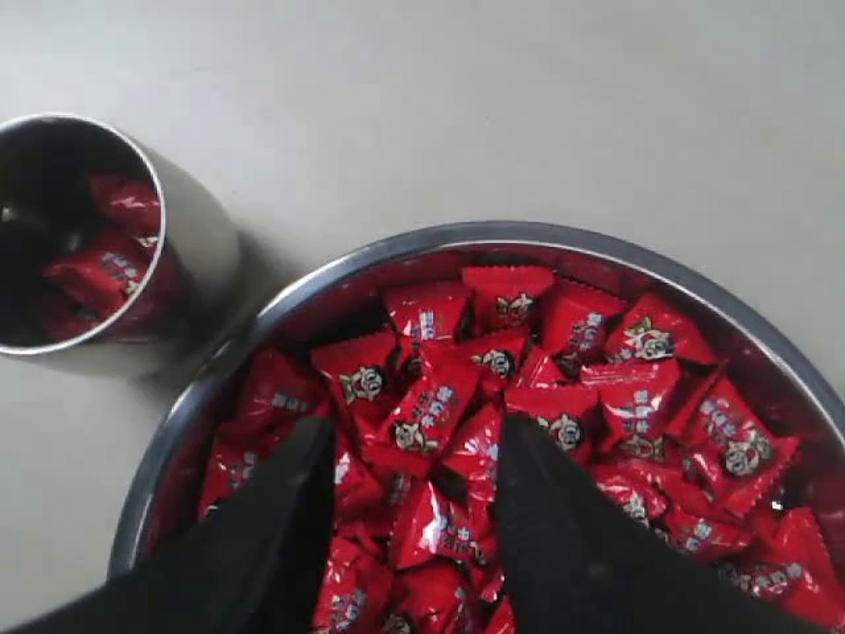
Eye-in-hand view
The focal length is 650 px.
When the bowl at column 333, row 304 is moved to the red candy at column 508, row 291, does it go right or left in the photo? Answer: right
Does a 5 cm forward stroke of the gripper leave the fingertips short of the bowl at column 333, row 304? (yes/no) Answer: yes
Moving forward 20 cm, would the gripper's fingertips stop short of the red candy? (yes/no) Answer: no
